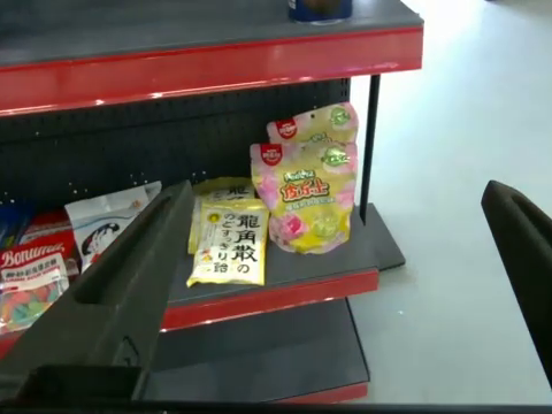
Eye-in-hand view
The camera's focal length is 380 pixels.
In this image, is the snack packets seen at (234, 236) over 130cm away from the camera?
no
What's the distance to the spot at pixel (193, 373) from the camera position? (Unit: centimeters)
about 97.3cm
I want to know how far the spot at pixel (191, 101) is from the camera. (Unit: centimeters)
about 72.3cm
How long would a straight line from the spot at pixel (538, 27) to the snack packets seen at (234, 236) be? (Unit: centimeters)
about 281.5cm
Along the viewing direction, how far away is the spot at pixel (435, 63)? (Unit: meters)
about 2.149m
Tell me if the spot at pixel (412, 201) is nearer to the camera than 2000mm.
yes
